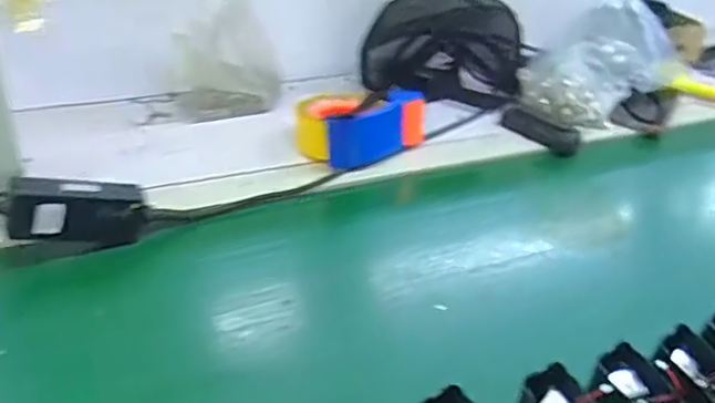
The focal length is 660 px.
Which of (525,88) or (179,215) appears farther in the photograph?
(525,88)

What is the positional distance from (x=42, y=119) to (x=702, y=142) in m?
1.016

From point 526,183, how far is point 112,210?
583 mm

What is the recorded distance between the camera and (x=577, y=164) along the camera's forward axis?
93.4 cm

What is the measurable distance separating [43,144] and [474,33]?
0.614 metres

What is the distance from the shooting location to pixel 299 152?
2.635 ft

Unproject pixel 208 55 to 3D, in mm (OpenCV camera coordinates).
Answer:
(-185, -181, 817)

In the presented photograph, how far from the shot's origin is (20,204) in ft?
1.884

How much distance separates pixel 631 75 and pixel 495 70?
8.23 inches

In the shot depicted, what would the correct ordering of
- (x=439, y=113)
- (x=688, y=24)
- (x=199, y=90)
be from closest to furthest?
1. (x=199, y=90)
2. (x=439, y=113)
3. (x=688, y=24)

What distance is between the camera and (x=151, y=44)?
111.6 centimetres

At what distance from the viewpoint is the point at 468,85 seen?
102.8 centimetres

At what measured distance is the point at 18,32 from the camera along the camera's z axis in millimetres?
1039

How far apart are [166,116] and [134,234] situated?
0.268m

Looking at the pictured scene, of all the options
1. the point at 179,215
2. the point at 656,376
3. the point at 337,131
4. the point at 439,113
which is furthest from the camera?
the point at 439,113

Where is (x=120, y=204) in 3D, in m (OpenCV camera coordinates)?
(-0.225, 0.003, 0.623)

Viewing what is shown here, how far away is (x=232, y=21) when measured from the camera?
2.698 feet

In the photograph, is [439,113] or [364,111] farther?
[439,113]

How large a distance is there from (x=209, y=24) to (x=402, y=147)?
0.280 metres

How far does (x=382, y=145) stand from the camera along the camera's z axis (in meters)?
0.795

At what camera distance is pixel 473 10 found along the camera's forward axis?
0.972 metres

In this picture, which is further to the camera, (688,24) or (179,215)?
(688,24)

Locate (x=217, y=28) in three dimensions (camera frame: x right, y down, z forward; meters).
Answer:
(-0.173, -0.214, 0.812)
